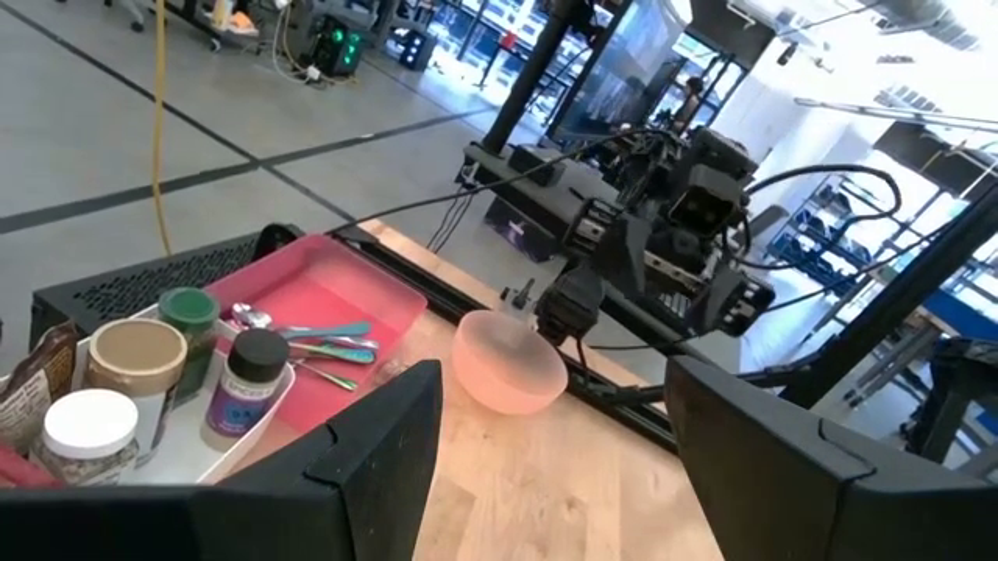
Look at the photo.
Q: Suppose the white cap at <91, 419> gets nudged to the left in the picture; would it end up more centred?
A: no
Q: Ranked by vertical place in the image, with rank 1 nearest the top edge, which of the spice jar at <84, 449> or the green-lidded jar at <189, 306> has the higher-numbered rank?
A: the spice jar
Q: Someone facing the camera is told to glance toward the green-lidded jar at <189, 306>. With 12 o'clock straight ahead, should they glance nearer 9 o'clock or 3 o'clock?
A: 3 o'clock
